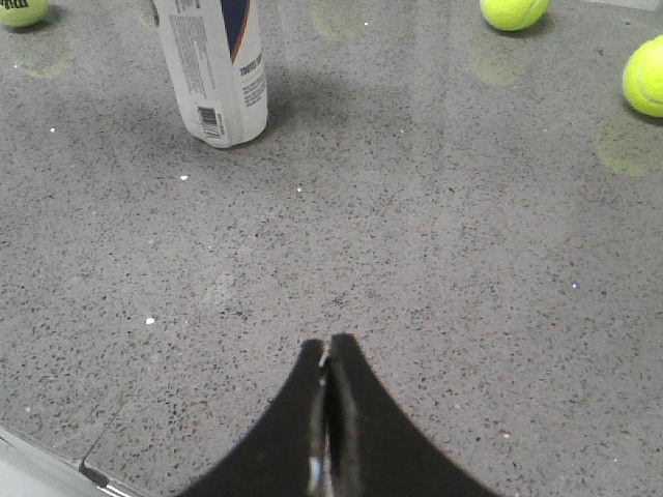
### What is the depth value of the surface at x=539, y=375? Answer in a sentence.
It's roughly 29.3 cm from the lens.

### Is the distance from the camera to the surface at x=495, y=101 smaller than the distance from the camera to the surface at x=296, y=239?
Nope

### What is the distance between the surface at x=35, y=316 and the surface at x=495, y=101, measured point to point? Tell me briefly.
roughly 40.6 cm

### For the log: distance between the surface at x=285, y=139 and the surface at x=624, y=194? Tell me briefly.
Roughly 26.9 cm.

### how far apart the surface at x=563, y=471 and the surface at x=296, y=239
Tell me briefly.
Close to 21.1 cm.

